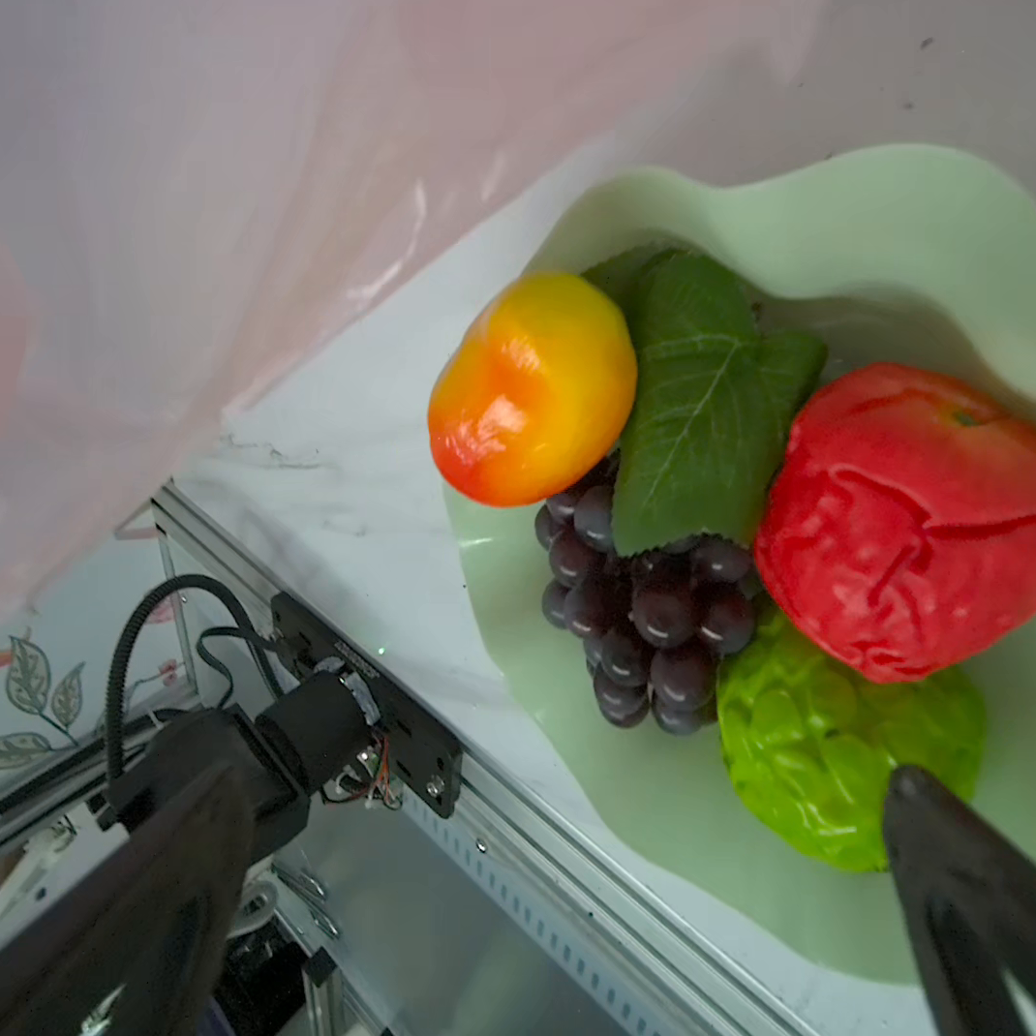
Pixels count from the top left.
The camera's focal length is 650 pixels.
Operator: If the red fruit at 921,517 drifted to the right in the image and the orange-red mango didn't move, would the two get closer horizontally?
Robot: No
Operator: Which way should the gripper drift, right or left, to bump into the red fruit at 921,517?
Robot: Right
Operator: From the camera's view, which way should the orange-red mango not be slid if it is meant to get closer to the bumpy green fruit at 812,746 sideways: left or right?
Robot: Left
